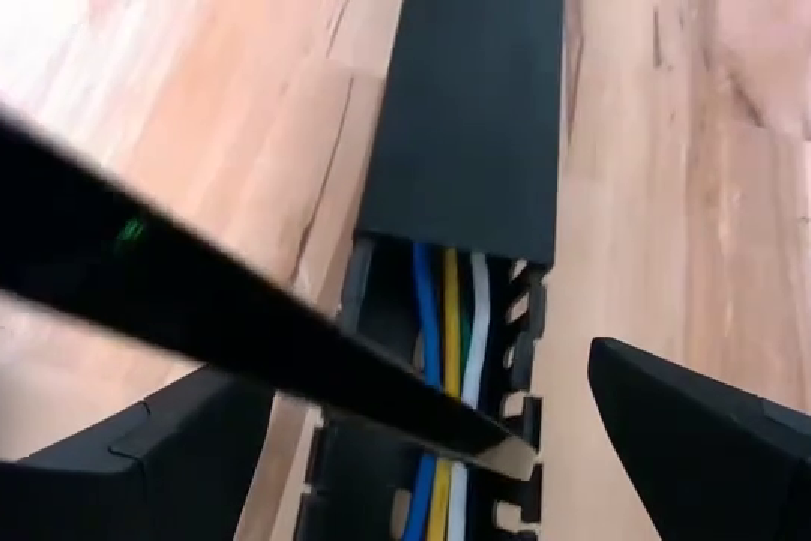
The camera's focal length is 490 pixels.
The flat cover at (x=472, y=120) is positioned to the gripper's right.
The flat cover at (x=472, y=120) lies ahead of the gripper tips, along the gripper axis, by 0.045 m.
